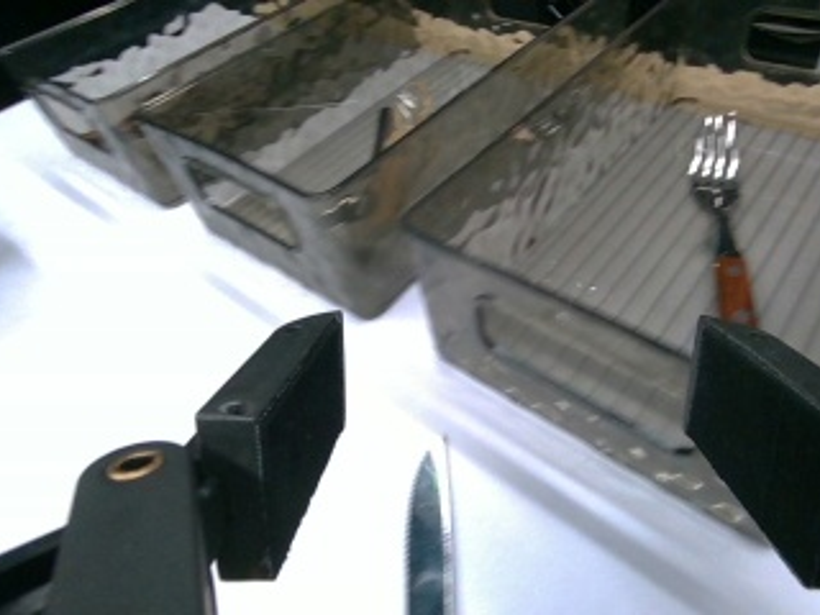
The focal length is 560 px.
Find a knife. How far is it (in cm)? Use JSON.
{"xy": [429, 567], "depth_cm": 19.2}
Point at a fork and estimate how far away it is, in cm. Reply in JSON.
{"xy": [716, 160], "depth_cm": 31.6}
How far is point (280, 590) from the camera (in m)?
0.194
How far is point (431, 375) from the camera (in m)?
0.245
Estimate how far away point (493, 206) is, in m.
0.240
